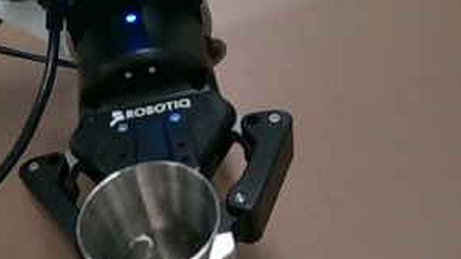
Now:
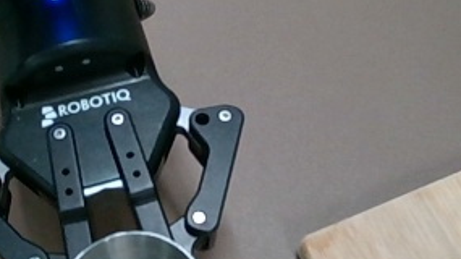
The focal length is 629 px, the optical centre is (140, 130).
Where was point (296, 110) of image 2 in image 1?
[367, 213]
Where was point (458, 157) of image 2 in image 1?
out of view
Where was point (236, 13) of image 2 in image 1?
[312, 124]
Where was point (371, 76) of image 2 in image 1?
[447, 184]
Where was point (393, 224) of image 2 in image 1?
out of view
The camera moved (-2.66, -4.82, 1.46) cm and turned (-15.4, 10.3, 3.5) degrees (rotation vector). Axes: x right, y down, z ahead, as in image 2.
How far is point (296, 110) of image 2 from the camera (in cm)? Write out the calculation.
In image 1: (367, 213)
Lens distortion: small
Without the rotation = (367, 213) rotated by (15.4, -10.3, -3.5) degrees = (245, 33)
Disparity in y = 33 - 110 = -77 px
Pixels from centre = 33 - 130 = -97 px
Depth = (focal length * move down - pixels from centre * move ahead) / disparity = (629 * (-4.82) - (-97) * 1.46) / (-77) = (-3031.78 - (-141.62)) / (-77) = -2890.16 / (-77) = 37.5 cm
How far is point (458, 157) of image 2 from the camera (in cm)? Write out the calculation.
In image 1: out of view, so can't triangulate
Estimated depth: about 34.4 cm
